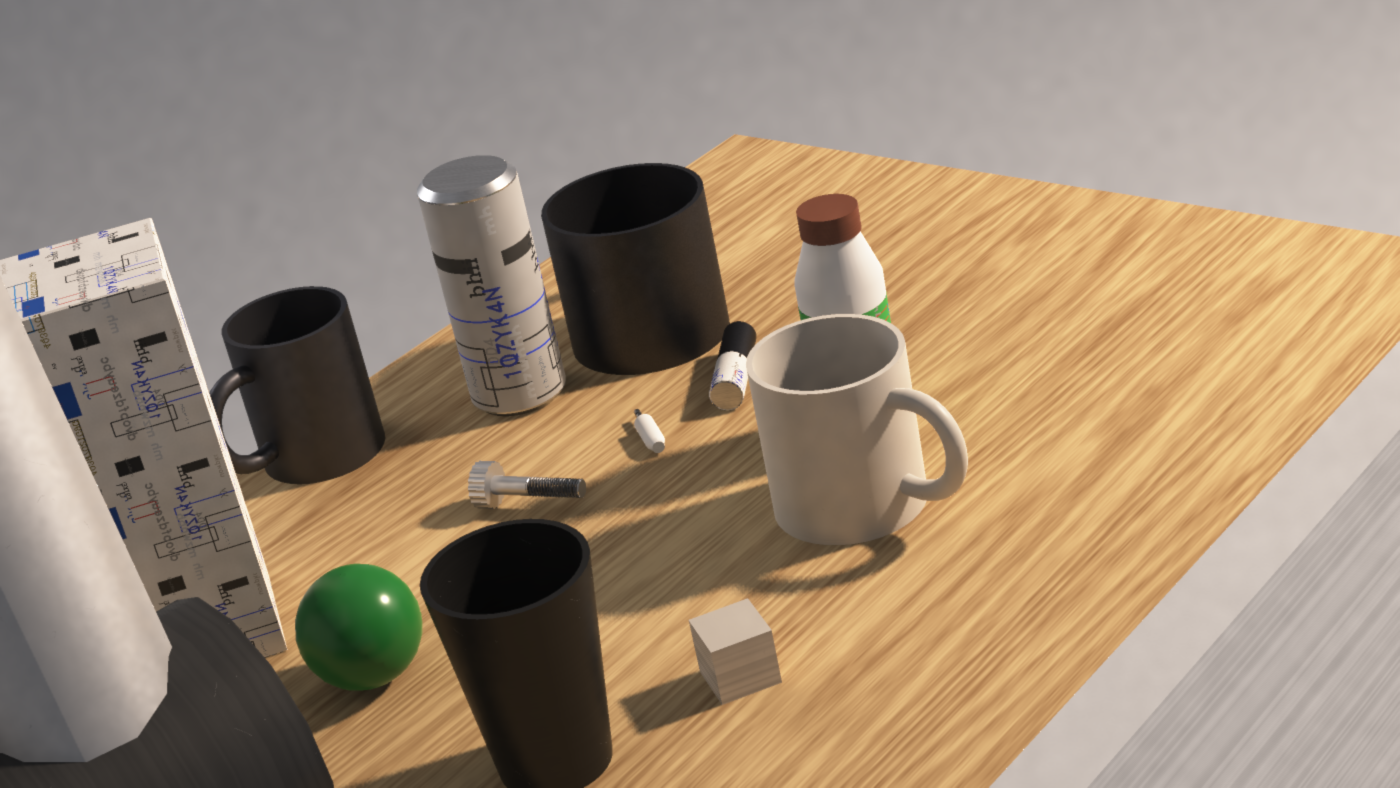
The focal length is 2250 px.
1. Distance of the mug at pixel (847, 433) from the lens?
40.1 in
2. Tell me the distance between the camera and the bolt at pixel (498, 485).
44.3 in
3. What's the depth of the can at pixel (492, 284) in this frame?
46.1 in
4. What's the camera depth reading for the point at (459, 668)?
35.4 in
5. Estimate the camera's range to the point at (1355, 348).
44.1 in
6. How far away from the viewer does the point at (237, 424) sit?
112.6 in
